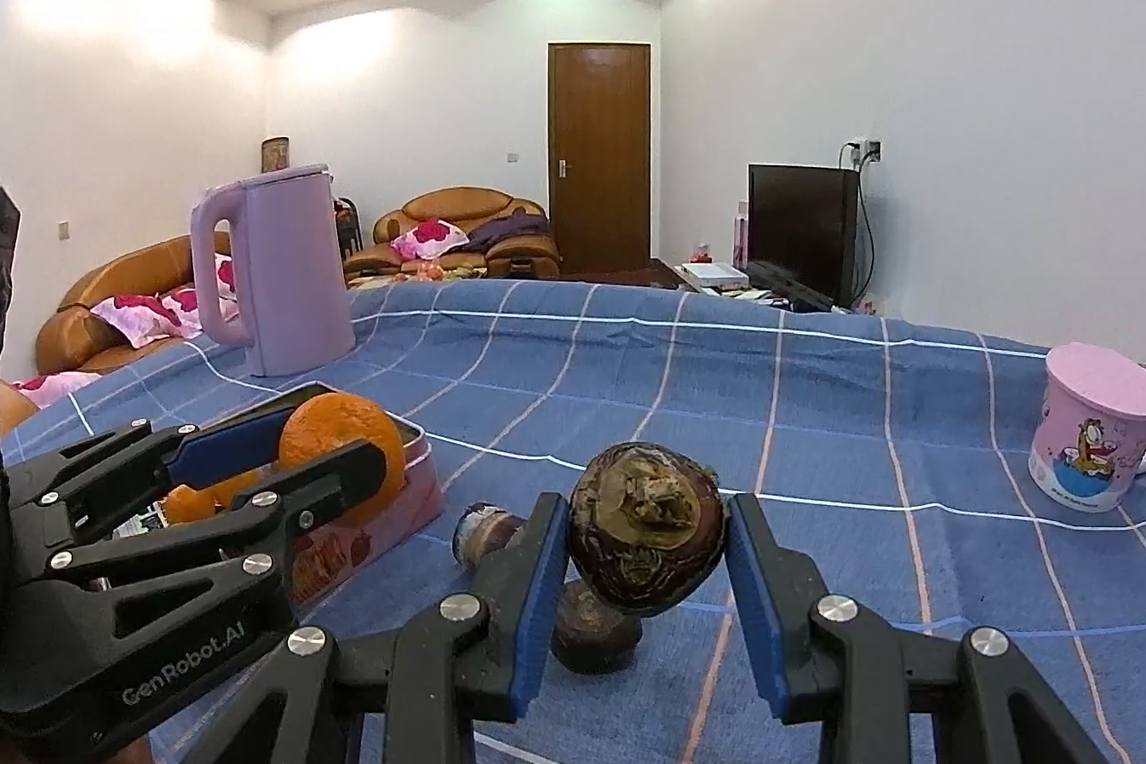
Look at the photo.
Prompt: is the dark brown fruit at (648, 529) over 8 cm wide
(Y/N)
Response: N

Prompt: Identify whichever of the dark brown fruit at (648, 529) and the lilac kettle at (294, 325) lies farther from the camera.
Response: the lilac kettle

